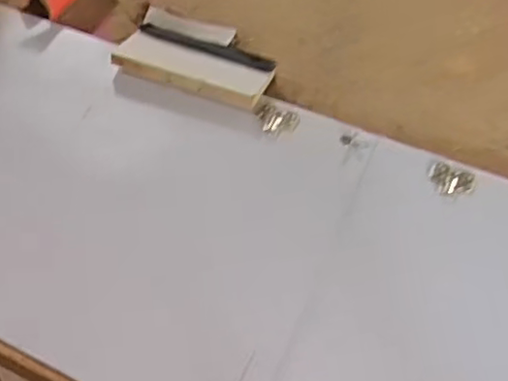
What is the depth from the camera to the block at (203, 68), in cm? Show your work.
Edge pixels: (119, 44), (265, 92)
True span across the view ≈ 21.6 cm
Span in pixels = √((265 − 119)² + (92 − 44)²) = 154 px
Focal length ≈ 630 px
Distance from the camera = focal length × true span / span in pixels = 630 × 21.6 / 154 = 88.4 cm
